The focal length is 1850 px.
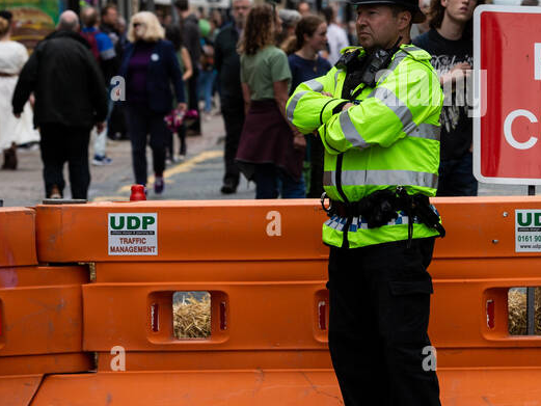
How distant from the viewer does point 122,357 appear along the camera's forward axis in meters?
8.13

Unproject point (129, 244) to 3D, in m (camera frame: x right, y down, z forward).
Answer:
(-0.61, 0.18, 8.13)

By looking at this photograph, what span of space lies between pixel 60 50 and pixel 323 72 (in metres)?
2.37

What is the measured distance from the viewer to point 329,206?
7.43 metres

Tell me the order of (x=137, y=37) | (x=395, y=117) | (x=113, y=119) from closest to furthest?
1. (x=395, y=117)
2. (x=137, y=37)
3. (x=113, y=119)

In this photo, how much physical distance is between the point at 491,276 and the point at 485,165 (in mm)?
1283

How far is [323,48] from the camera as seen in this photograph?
669 inches

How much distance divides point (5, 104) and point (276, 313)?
647 inches

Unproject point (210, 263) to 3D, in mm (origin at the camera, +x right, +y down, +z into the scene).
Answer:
(-260, 261, 8122)

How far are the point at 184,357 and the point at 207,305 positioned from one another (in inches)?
50.1

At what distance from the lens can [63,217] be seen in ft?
26.8

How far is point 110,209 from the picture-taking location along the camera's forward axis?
8.13m

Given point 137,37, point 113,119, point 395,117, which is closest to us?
point 395,117

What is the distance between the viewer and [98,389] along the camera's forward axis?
8056mm

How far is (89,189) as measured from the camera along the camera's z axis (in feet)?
67.2

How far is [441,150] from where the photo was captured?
10.5 metres

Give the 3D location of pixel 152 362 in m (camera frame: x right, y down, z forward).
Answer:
(-0.51, 0.69, 8.14)

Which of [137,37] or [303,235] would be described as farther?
[137,37]

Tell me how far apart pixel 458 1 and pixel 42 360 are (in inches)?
136

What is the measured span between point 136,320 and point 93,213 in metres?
0.50

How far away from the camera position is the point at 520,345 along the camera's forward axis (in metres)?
8.03

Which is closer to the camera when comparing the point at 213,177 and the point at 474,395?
the point at 474,395

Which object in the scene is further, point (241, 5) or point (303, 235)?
point (241, 5)
